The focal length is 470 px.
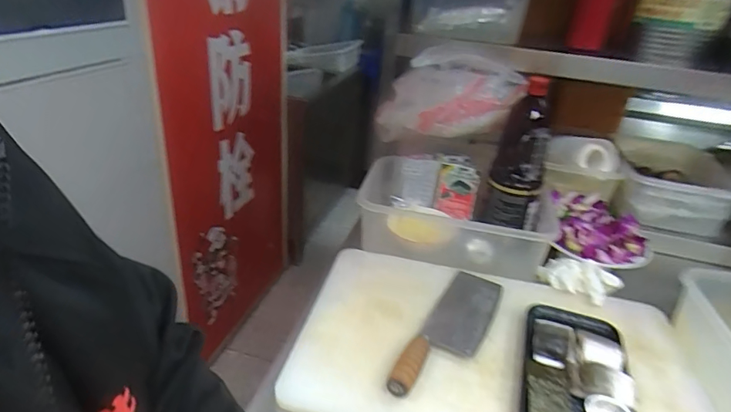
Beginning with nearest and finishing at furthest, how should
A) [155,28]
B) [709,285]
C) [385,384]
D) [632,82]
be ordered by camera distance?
[385,384], [709,285], [632,82], [155,28]

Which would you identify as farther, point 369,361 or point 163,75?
point 163,75

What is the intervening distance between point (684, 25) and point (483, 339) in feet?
2.008

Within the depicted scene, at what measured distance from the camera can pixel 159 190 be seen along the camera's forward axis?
114.7cm

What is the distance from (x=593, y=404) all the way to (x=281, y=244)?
5.483ft

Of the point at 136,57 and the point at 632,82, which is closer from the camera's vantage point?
the point at 632,82

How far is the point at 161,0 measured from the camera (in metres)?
1.150

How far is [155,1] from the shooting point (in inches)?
45.40

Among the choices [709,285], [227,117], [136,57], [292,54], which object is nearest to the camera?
[709,285]

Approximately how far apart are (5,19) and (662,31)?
1.090 meters

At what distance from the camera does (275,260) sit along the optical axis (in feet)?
6.842

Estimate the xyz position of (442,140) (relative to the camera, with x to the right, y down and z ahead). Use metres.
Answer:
(0.151, -0.127, 0.915)

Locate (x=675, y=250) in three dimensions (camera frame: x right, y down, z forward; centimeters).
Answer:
(61.9, 8.9, 94.1)

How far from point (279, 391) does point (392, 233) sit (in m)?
0.355

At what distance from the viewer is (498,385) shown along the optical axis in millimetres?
605

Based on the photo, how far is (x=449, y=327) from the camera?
27.10 inches

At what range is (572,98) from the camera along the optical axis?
916 mm

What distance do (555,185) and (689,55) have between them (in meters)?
0.312

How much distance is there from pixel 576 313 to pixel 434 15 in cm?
59.5

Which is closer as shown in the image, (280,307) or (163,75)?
(163,75)

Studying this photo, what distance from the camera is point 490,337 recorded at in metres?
0.684

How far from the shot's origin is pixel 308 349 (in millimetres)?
633

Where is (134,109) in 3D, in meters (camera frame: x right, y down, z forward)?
(-0.513, -0.213, 1.045)
